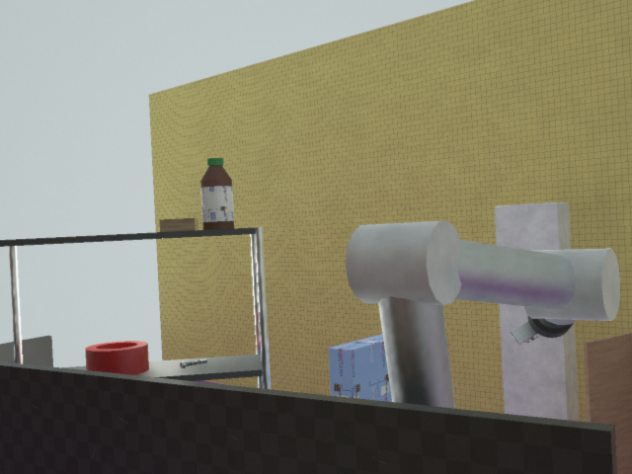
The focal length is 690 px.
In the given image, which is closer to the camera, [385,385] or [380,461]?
[380,461]

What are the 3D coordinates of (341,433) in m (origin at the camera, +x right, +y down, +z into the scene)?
(0.025, 0.198, 0.704)

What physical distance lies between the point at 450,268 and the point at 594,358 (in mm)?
2091

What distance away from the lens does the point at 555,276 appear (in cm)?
84.0

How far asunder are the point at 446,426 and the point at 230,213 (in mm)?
730

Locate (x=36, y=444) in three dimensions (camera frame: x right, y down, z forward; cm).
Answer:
(-39.5, 29.4, 96.5)

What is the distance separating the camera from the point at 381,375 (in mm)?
1287

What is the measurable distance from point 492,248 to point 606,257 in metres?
0.16

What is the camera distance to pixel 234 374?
1.22 m

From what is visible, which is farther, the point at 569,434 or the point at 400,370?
the point at 400,370

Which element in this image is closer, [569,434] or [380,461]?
[569,434]

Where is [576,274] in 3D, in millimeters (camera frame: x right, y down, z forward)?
(316, 45, 858)

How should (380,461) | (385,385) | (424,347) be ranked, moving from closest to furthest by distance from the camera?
(380,461)
(424,347)
(385,385)

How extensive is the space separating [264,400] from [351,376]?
1.589 ft

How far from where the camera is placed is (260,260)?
122.2cm

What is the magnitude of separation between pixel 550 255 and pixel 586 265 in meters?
0.04

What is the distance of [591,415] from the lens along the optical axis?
2579 millimetres

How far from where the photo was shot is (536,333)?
103.5cm

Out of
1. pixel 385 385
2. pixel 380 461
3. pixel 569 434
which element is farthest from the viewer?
pixel 385 385

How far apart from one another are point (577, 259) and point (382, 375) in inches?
20.43

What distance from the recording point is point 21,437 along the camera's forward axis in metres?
0.98

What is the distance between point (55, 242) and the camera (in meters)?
1.18

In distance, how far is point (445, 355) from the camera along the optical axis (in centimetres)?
76.5
